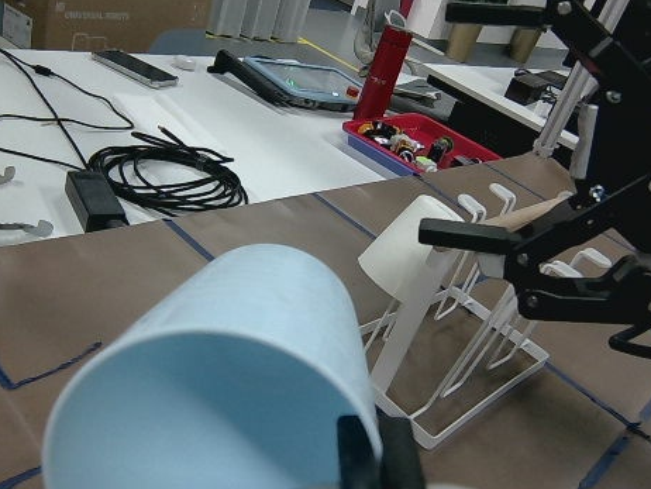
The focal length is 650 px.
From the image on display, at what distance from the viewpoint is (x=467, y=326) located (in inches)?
28.72

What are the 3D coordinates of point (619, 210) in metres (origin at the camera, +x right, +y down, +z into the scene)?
(0.112, -0.013, 0.247)

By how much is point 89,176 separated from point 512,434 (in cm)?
59.2

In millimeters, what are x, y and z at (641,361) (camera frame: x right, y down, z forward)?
(379, 140, 783)

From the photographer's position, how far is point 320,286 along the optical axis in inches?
7.54

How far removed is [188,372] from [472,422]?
0.450 metres

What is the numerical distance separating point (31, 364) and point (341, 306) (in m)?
0.381

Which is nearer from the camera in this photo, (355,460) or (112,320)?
(355,460)

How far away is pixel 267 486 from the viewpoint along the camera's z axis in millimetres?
193

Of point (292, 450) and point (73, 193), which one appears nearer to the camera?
point (292, 450)

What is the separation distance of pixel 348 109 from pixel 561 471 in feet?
3.396

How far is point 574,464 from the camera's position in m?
0.591

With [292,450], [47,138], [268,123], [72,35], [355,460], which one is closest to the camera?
[355,460]

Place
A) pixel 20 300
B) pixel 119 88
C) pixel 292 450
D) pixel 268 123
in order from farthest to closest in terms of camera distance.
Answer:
pixel 268 123 > pixel 119 88 > pixel 20 300 > pixel 292 450

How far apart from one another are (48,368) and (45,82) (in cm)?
77.2

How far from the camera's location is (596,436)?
63.6 centimetres

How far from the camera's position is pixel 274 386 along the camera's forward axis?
21.0cm

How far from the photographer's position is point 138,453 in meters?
0.180

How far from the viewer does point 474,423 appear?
59.5 cm

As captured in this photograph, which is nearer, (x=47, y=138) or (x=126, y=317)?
(x=126, y=317)

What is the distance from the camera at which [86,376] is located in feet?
0.530

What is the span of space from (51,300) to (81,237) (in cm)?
10.4

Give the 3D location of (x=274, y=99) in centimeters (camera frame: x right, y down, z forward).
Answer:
(-10.9, -30.8, 137.8)
